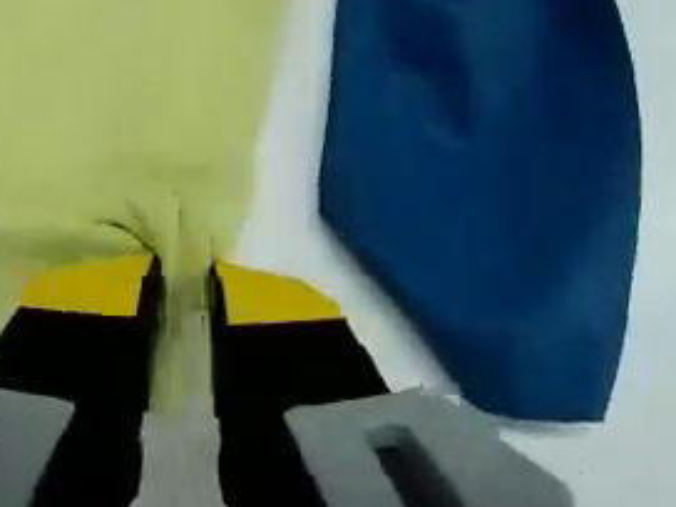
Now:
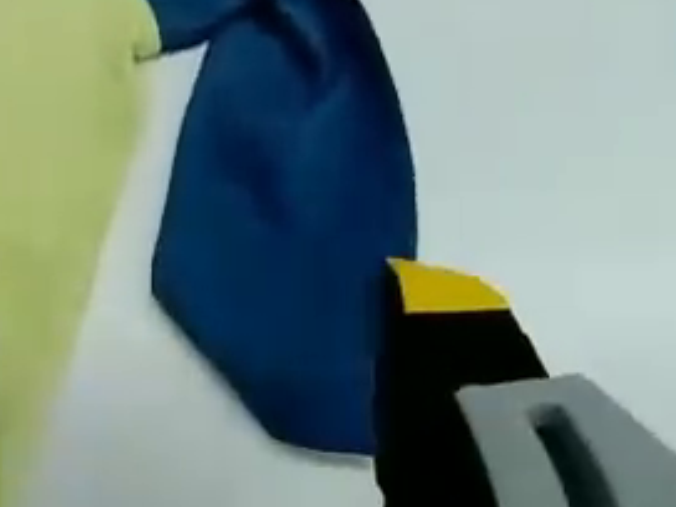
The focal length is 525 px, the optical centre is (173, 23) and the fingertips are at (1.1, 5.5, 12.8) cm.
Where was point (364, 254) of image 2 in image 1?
[580, 167]
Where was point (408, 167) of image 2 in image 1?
[624, 52]
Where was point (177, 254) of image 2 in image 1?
[349, 165]
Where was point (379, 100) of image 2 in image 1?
out of view
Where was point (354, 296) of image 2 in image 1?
[574, 223]
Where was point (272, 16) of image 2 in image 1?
out of view
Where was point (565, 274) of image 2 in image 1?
out of view
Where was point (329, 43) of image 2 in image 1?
out of view
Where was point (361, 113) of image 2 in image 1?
out of view
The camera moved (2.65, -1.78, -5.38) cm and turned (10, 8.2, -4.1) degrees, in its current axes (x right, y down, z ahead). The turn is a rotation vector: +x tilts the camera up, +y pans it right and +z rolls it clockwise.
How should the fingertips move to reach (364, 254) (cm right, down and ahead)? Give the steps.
Match in image 1: (580, 167)
Lens distortion: too large to triangulate
Estimated depth ≈ 16.8 cm
Right of the camera ≈ 6.9 cm
Down from the camera ≈ 8.4 cm
Offset = (right, down, depth) − fingertips = (6.9, 8.4, 16.8) − (1.1, 5.5, 12.8) = (5.8, 2.9, 4.0) cm
Between the fingers? no
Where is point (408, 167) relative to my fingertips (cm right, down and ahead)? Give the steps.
Match in image 1: (624, 52)
Lens distortion: too large to triangulate
Estimated depth ≈ 18.6 cm
Right of the camera ≈ 9.2 cm
Down from the camera ≈ 5.7 cm
Offset = (right, down, depth) − fingertips = (9.2, 5.7, 18.6) − (1.1, 5.5, 12.8) = (8.1, 0.2, 5.8) cm
Between the fingers? no
